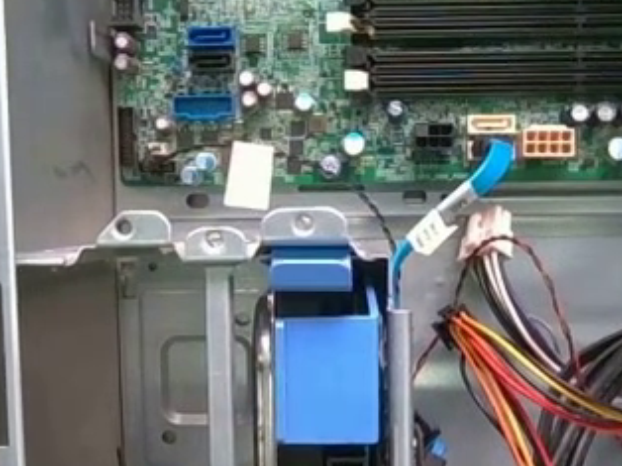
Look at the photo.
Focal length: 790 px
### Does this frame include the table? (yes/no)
No.

### Can the camera see the disk right now? (yes/no)
Yes.

### What depth does the camera see the surface at (157, 413) at, in m?
0.317 m.

### how about the surface at (375, 193), is it farther than 0.2 m from the camera
(yes/no)
Yes.

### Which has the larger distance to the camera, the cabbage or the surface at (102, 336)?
No cabbage in view, so I can't say.

